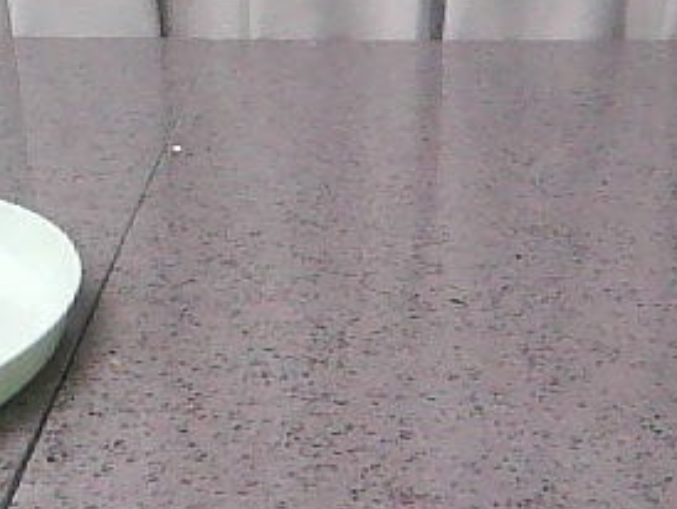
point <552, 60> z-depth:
0.689 metres
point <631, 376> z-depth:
0.358 metres
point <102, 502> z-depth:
0.298 metres
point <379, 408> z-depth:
0.340 metres
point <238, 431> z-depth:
0.329 metres
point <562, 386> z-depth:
0.353 metres
